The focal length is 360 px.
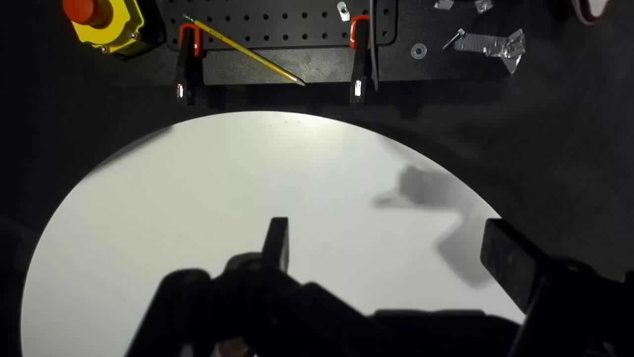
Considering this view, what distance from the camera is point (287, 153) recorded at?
1.855 ft

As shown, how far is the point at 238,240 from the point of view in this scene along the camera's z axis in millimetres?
611

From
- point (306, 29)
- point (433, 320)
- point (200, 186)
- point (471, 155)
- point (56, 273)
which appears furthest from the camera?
point (56, 273)

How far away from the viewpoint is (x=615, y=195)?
0.507 meters

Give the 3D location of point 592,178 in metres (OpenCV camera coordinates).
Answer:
(0.381, -0.003, 0.506)

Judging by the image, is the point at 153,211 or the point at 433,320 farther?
the point at 153,211

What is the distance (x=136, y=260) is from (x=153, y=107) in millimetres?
271

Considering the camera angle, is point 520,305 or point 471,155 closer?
point 520,305

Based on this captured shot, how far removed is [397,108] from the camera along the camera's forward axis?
52.6cm

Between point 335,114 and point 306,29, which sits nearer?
point 306,29

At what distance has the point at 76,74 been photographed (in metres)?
0.606

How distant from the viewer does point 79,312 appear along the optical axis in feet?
2.261

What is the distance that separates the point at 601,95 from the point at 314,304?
558 mm

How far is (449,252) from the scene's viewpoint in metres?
0.565

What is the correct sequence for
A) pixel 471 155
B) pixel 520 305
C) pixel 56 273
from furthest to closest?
pixel 56 273, pixel 471 155, pixel 520 305

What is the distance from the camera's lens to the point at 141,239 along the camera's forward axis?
2.093 feet

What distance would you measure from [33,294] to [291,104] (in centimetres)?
62.0

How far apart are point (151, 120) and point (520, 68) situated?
1.848 feet

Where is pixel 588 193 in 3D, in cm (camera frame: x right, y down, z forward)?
(37.9, 1.7, 51.2)

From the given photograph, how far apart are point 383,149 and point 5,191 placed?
0.705 m

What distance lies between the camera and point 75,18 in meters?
0.434

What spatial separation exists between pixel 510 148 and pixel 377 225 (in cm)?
22.1

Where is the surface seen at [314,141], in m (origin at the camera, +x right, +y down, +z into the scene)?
(-0.006, -0.060, 0.555)
